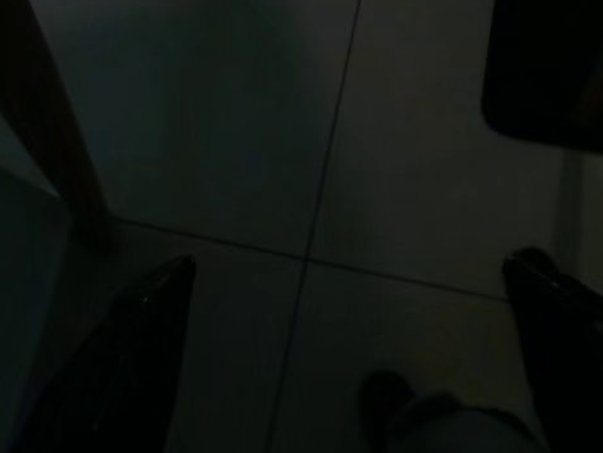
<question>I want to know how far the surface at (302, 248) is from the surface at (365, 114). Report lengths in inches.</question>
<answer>about 8.8 inches</answer>
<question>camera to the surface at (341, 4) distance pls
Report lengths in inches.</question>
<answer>about 31.5 inches</answer>
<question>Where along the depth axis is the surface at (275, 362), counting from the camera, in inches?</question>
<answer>about 27.3 inches</answer>
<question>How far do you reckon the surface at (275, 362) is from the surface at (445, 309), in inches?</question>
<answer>about 9.7 inches</answer>
